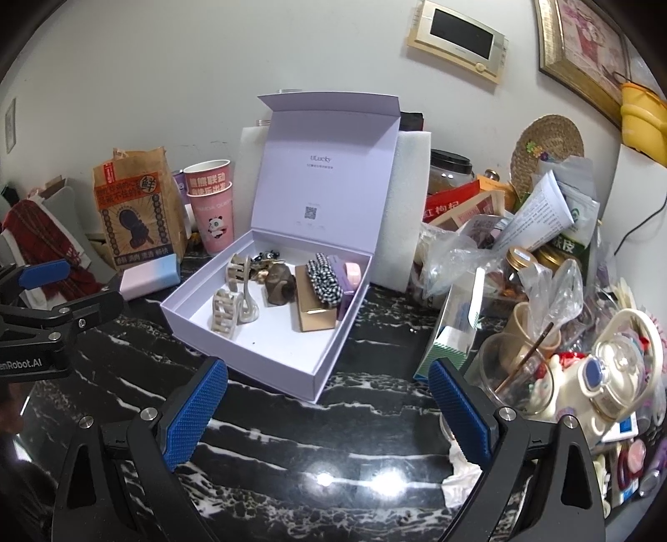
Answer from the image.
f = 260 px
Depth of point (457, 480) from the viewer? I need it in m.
0.179 metres
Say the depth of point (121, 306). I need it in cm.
12.7 centimetres
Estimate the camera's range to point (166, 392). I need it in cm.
24.8 centimetres
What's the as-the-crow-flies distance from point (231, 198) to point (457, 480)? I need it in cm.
54.6 centimetres
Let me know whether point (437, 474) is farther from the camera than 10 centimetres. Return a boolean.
True
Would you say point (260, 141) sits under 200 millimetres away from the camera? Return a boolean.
False
